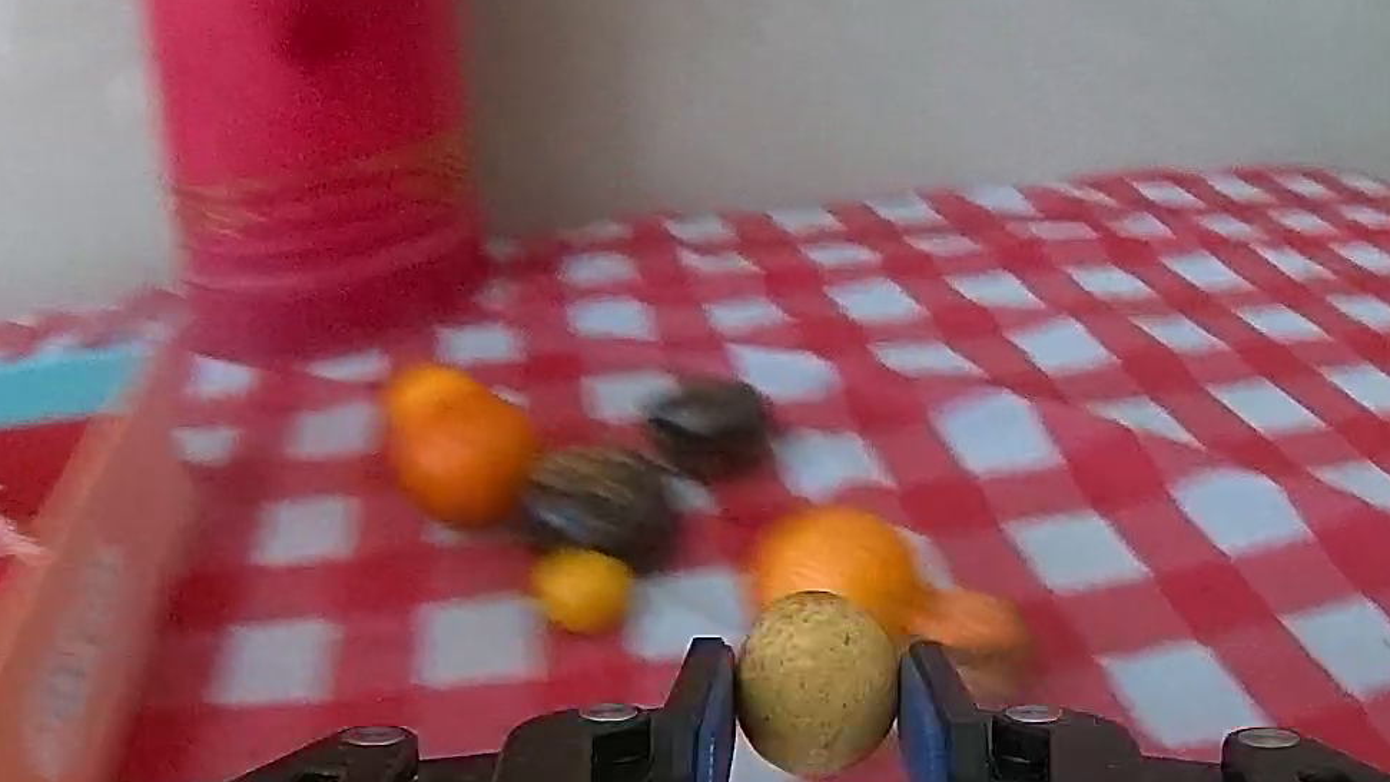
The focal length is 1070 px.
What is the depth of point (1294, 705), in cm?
23.2
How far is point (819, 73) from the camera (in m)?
0.566
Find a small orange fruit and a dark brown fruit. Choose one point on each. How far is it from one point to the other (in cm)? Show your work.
Small orange fruit: at (576, 586), depth: about 25.7 cm
Dark brown fruit: at (584, 496), depth: about 27.5 cm
Gap in the image plane: about 2.1 cm
Depth gap = 27.5 - 25.7 = 1.8 cm
Straight-line distance = sqrt(gap in the image plane^2 + depth gap^2) = sqrt(2.1^2 + 1.8^2) = 2.8 cm
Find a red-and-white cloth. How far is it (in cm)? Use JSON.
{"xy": [1307, 450], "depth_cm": 33.7}
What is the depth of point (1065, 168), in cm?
62.8
